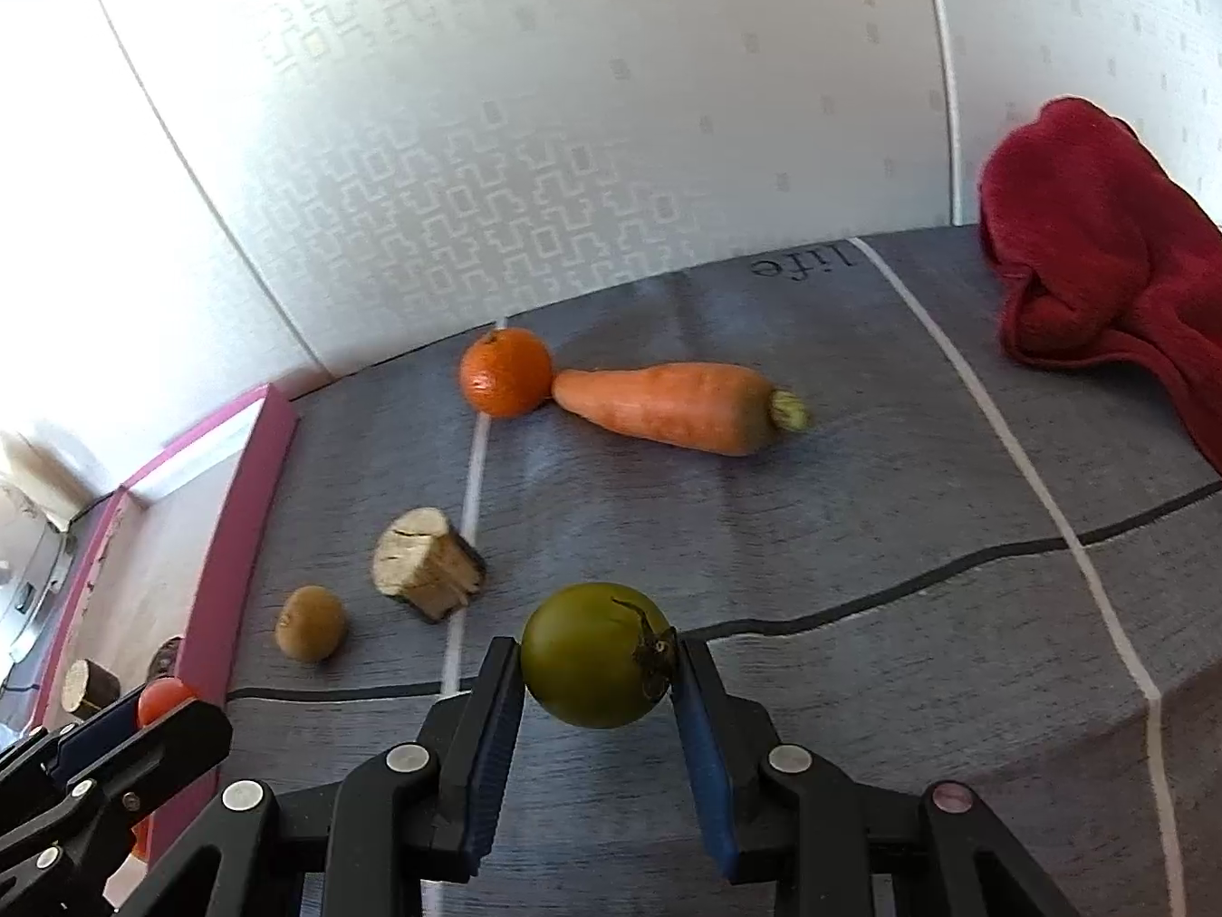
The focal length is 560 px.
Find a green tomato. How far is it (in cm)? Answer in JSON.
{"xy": [596, 646], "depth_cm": 10.5}
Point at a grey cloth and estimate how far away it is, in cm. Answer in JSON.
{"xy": [872, 576], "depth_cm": 13.8}
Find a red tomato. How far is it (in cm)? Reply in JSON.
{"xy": [163, 695], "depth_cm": 11.6}
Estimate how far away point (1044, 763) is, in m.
0.089
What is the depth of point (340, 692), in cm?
17.2
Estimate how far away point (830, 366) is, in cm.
19.4
